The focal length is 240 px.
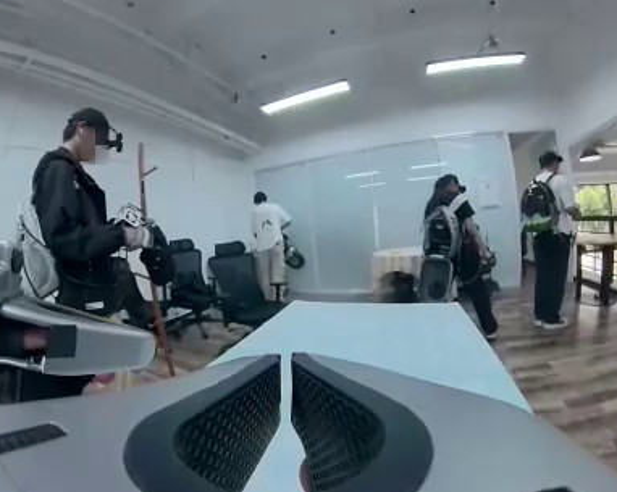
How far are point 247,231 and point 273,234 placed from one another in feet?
3.531

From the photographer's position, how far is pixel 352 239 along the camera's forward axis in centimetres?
386.0

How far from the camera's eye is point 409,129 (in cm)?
343.0

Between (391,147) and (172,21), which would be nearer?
(172,21)

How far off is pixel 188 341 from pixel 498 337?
309.0 cm

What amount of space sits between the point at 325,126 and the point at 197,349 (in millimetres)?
3743

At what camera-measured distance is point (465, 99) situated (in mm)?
3047

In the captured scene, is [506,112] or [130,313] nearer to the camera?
[130,313]

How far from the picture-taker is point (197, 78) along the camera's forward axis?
2.642 metres

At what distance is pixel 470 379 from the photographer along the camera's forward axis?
488mm

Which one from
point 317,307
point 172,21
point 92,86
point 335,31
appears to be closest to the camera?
point 317,307

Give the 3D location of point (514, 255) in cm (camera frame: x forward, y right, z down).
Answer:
(303.0, 301.8, 17.7)

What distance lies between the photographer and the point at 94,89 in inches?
62.18

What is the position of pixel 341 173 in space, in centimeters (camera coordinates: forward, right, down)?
(384.4, 54.4, -117.5)

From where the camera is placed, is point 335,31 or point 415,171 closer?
point 335,31

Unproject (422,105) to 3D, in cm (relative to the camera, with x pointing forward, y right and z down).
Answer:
(330.6, 180.7, -216.4)

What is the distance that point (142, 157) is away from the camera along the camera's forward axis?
112.6 centimetres

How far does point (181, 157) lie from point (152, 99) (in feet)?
3.555

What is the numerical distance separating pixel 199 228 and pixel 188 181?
0.701 m

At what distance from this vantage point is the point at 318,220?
4.021 meters

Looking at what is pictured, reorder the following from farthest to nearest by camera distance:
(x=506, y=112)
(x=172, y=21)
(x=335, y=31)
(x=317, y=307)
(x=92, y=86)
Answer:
(x=506, y=112), (x=335, y=31), (x=172, y=21), (x=92, y=86), (x=317, y=307)

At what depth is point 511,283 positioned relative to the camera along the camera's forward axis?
3065 millimetres

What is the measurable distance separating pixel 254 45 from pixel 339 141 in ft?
6.394
